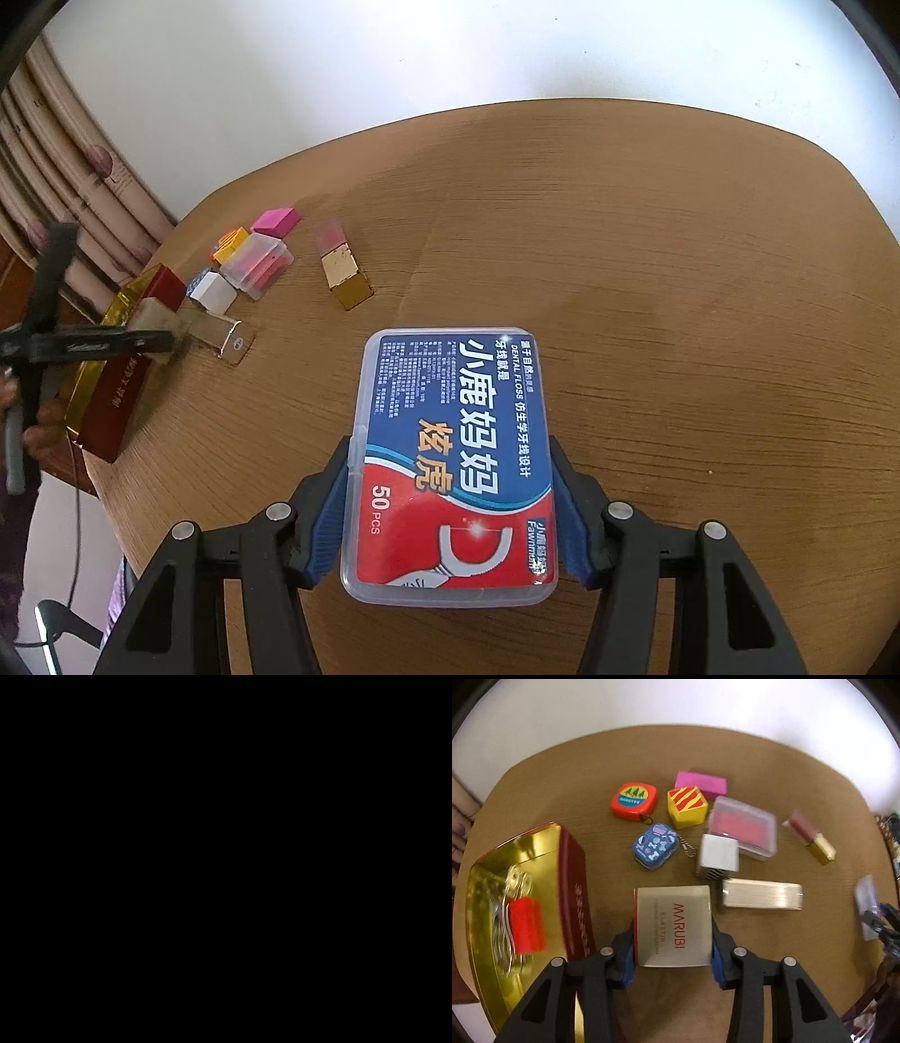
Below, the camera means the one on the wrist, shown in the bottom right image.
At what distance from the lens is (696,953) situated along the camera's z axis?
8.7 cm

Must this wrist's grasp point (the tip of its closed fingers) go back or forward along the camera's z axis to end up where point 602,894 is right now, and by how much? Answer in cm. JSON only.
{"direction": "forward", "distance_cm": 3.5}

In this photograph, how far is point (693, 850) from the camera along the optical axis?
178mm

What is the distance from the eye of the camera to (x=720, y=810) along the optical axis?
170 millimetres

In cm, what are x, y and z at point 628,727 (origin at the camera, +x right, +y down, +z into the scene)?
(-10.6, -33.8, 29.2)

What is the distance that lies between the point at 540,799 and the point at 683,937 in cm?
32.1

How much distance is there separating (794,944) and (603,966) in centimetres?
18.4

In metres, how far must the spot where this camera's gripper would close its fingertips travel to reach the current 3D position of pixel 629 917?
0.051

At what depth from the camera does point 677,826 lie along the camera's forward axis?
17.7 cm

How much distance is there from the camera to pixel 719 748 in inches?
9.77

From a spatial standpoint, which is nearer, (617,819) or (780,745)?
(617,819)

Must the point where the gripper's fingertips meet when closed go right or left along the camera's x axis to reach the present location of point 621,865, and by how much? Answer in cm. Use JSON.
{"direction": "left", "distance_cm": 5.4}

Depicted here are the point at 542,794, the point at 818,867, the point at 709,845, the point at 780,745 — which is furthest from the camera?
the point at 780,745

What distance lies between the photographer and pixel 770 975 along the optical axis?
0.063 meters

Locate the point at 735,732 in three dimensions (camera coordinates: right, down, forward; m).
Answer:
(0.140, -0.315, 0.280)

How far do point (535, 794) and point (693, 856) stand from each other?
0.320 m

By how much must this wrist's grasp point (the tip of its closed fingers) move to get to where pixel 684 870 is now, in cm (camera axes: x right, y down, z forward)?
(1.1, -3.6, 4.2)

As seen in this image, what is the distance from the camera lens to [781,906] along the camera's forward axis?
0.447ft

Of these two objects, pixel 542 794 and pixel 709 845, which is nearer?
pixel 709 845

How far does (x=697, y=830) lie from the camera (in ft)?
0.608

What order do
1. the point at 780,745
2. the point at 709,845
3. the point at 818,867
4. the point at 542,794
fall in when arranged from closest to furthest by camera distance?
1. the point at 709,845
2. the point at 818,867
3. the point at 542,794
4. the point at 780,745

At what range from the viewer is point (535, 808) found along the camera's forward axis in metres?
0.215

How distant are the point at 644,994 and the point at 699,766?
0.979ft

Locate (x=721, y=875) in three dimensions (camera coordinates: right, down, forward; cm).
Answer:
(4.2, 0.4, 15.0)

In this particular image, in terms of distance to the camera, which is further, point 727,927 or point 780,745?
point 780,745

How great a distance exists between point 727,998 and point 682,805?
19.6 centimetres
